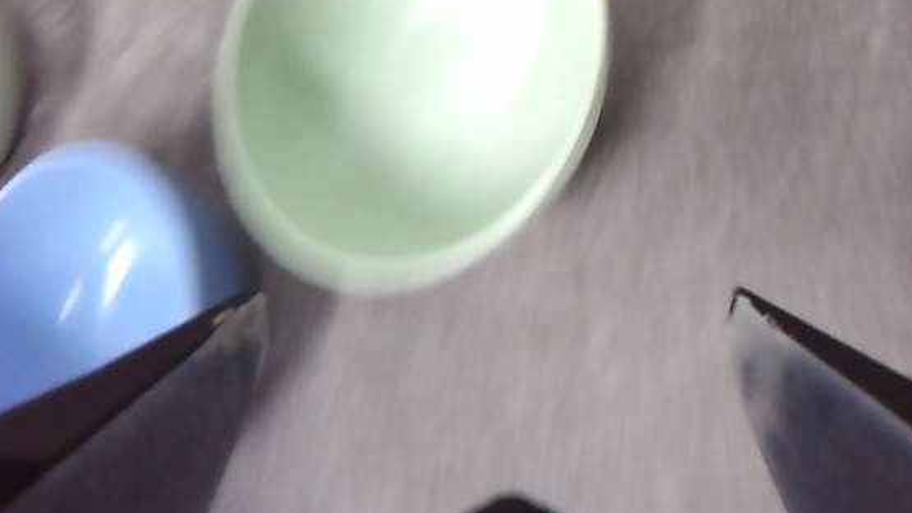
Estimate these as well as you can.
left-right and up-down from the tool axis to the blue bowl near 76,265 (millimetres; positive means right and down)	(-180, 83)
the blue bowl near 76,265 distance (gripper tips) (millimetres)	258
